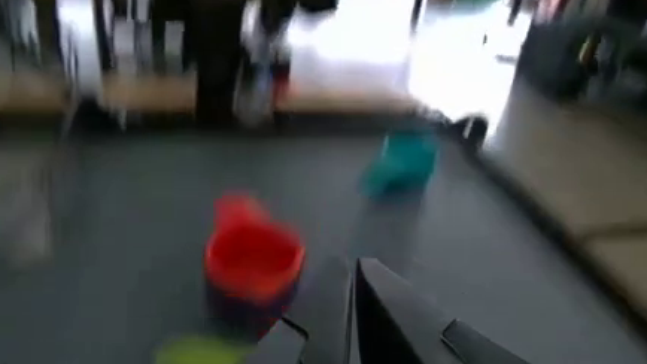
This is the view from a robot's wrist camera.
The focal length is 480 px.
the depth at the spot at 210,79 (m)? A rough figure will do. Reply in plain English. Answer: From the viewpoint of this photo, the spot at 210,79 is 0.64 m away.
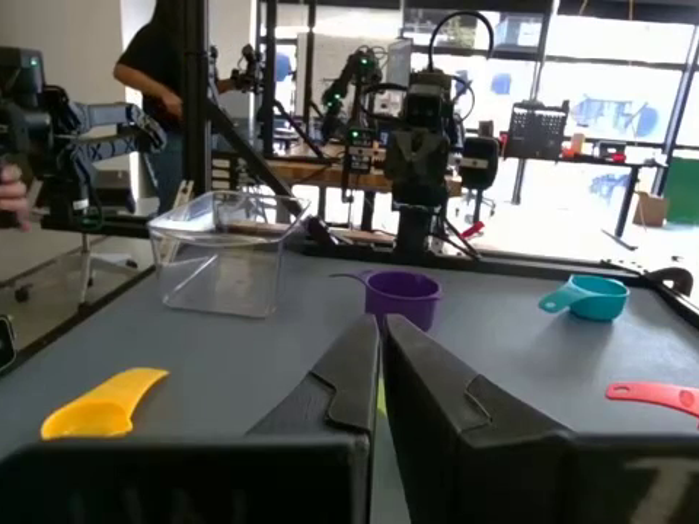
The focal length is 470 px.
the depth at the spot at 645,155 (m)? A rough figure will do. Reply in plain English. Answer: From the viewpoint of this photo, the spot at 645,155 is 3.92 m away.
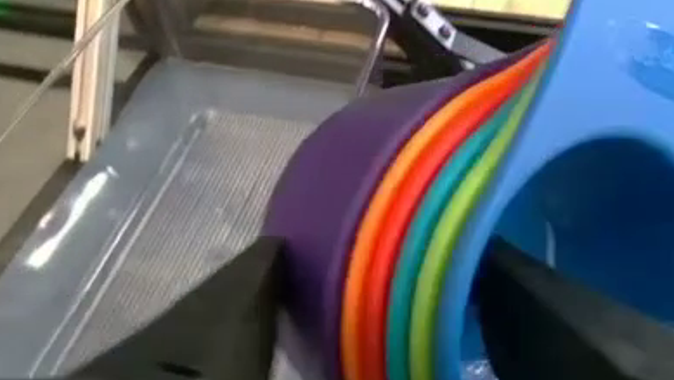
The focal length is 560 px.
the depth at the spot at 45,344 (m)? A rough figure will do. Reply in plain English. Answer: From the viewpoint of this photo, the spot at 45,344 is 0.27 m away.
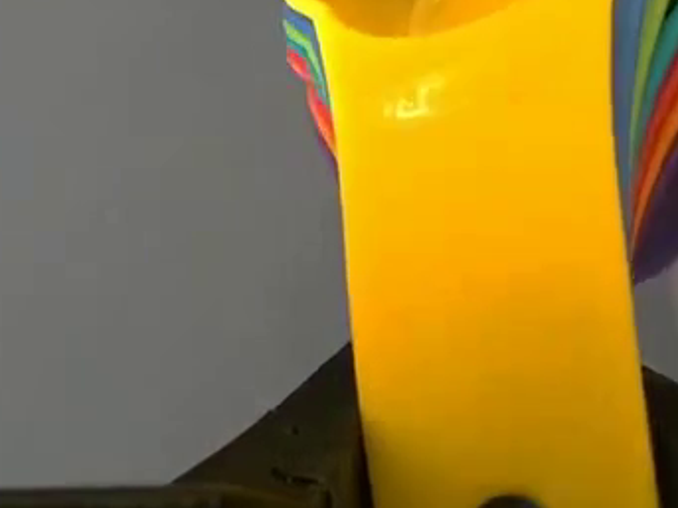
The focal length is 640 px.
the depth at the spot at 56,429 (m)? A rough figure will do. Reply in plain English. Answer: From the viewpoint of this photo, the spot at 56,429 is 0.28 m away.
